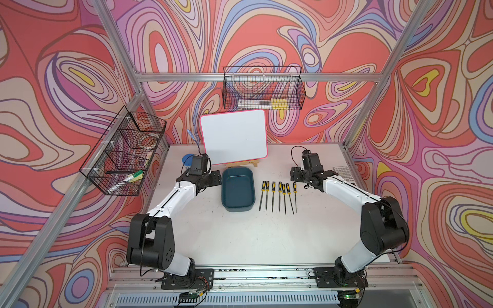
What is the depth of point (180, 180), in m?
0.626
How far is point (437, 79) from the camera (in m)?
0.665
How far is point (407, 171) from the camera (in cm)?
78.5
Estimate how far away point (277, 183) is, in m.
1.032
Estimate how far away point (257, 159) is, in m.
1.090
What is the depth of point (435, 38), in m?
0.672
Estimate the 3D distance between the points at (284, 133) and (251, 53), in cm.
52.2
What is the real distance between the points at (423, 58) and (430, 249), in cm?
72.2
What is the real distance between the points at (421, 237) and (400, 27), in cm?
84.4
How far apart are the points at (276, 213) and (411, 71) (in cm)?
83.6
